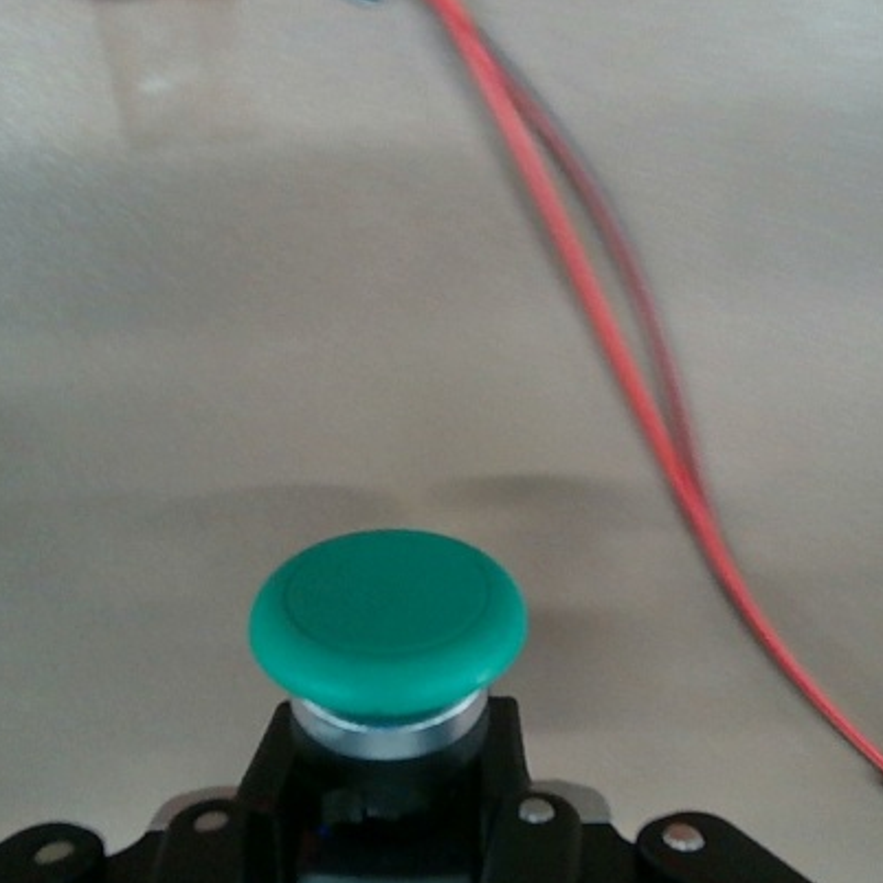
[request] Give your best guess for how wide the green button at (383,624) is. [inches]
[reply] 1.6 inches
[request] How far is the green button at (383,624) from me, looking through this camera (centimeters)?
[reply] 12.4 centimeters
